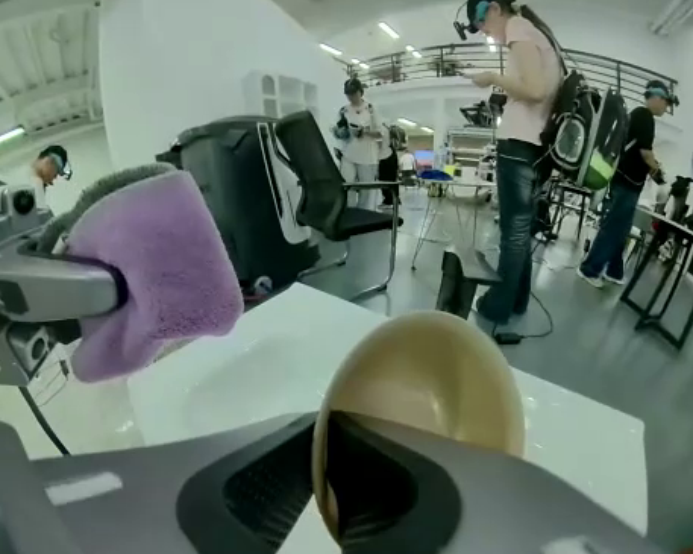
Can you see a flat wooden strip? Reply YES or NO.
NO

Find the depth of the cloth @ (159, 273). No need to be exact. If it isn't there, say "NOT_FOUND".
It's roughly 10 cm from the lens.

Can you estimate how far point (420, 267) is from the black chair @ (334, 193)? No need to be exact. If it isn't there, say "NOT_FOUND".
99 cm

